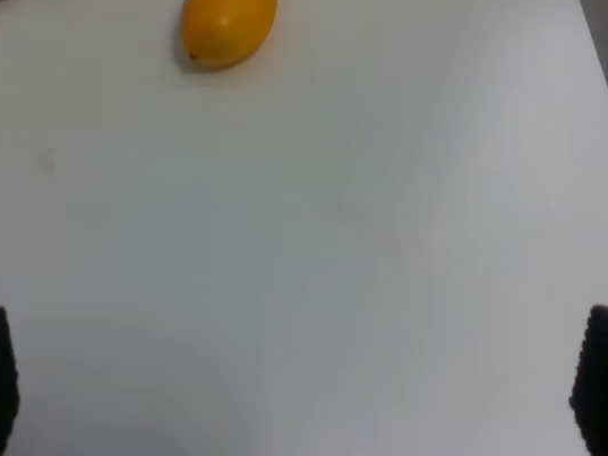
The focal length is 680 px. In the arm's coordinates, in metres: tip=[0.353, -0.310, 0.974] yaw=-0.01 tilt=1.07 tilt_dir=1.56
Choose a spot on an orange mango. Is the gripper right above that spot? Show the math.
Orange mango: pixel (232, 2)
Going straight down, the gripper lands: below the picture
Error right in the picture ≈ -0.036 m
Error up in the picture ≈ 0.340 m
Picture right, in the arm's axes = (cos(yaw), sin(yaw)) = (cos(-0.01), sin(-0.01)) = (1.000, -0.010)
Picture up, in the arm's axes = (-sin(yaw), cos(yaw)) = (0.010, 1.000)
Move = error right * picture right + error up * picture up = -0.036 * (1.000, -0.010) + 0.340 * (0.010, 1.000) = (-0.033, 0.340) m
Target = tip + move = (0.353, -0.310) + (-0.033, 0.340) = (0.320, 0.030) m
Distance to move = sqrt((-0.033)^2 + 0.340^2) = 0.342 m
Lined up (within 0.02 m)? 0.342 >= 0.02, so no
